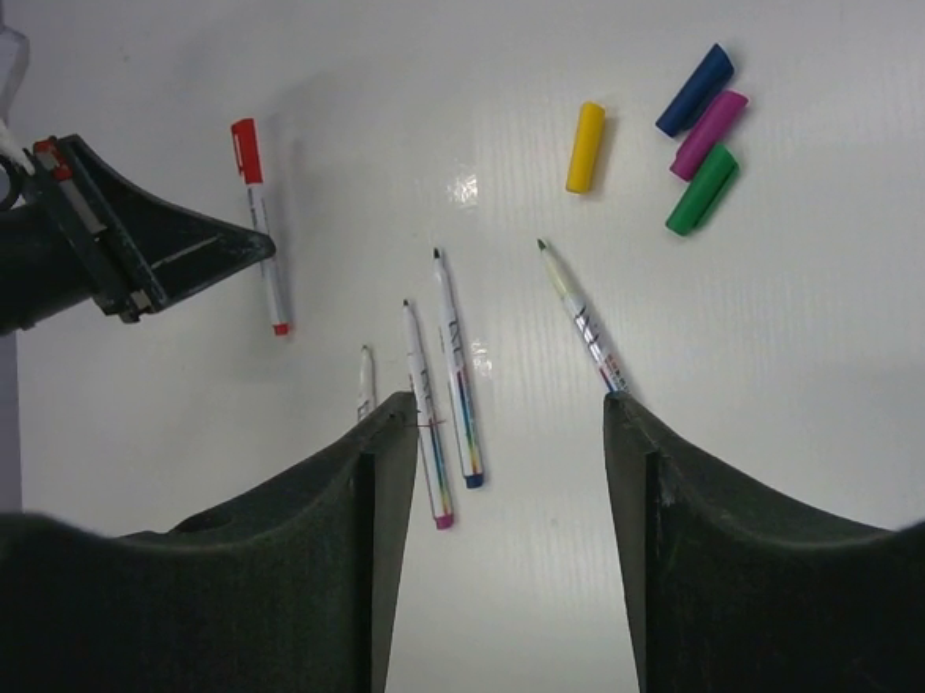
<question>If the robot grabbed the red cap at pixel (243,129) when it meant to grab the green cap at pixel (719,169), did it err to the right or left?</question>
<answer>left</answer>
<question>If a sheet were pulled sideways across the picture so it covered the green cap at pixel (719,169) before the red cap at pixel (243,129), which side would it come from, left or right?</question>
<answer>right</answer>
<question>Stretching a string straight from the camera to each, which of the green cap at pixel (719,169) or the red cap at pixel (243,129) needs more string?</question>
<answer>the red cap</answer>
